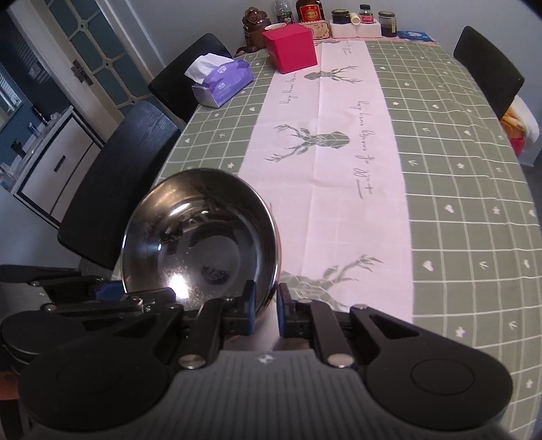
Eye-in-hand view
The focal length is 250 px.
Compared with the point at [462, 303], is the point at [376, 92] closer to the camera? no
Tell me the distance from the viewpoint to the point at [129, 99]. [centimeters] 141
Along the viewing direction, how far away is the point at [472, 297] (centimeters)? 25
Tell me the distance between the camera and the point at [444, 197]. [centimeters] 33
What's the camera's distance to the point at [67, 163] (centimeters)? 136
What depth does the camera see the point at [92, 139] at (centimeters)? 152
